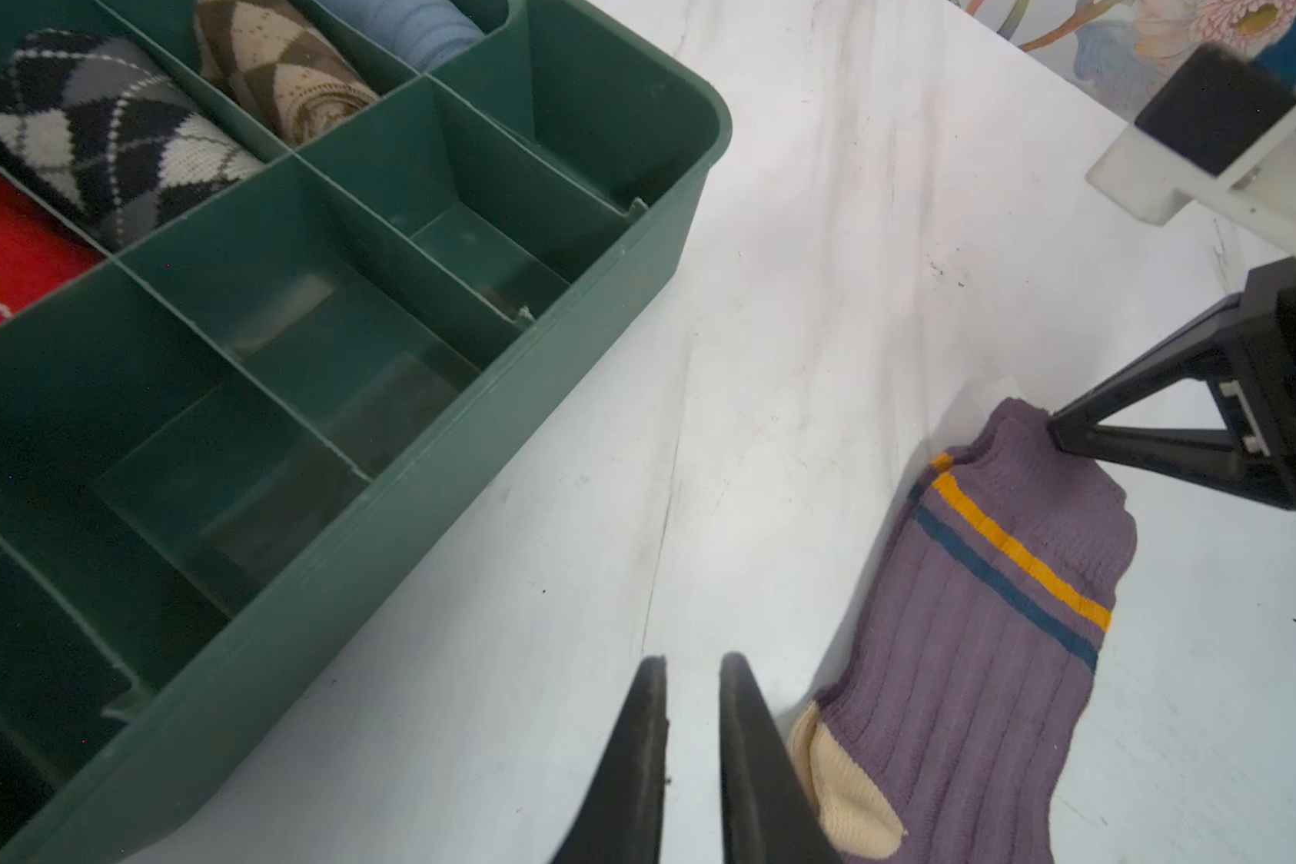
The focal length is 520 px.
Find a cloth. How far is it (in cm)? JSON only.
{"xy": [930, 742], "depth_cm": 19.8}
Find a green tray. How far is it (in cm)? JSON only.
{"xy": [249, 413], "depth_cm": 20.3}
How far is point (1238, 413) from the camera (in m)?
0.187
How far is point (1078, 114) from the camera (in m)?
0.412
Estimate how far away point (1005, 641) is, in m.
0.220
